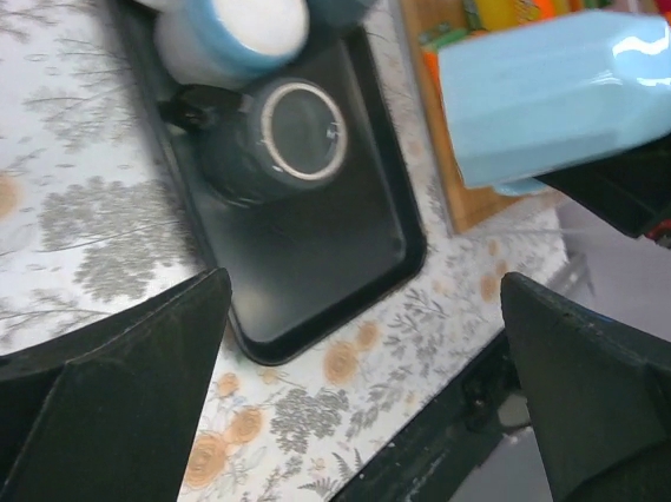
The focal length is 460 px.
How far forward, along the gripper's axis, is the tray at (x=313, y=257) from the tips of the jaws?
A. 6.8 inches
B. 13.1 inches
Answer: A.
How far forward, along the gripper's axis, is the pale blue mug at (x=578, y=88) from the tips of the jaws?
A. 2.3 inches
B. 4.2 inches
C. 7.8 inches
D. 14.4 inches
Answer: B.
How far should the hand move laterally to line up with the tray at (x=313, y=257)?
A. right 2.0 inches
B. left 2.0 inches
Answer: B.
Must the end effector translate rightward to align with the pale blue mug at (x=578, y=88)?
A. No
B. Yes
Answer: B.
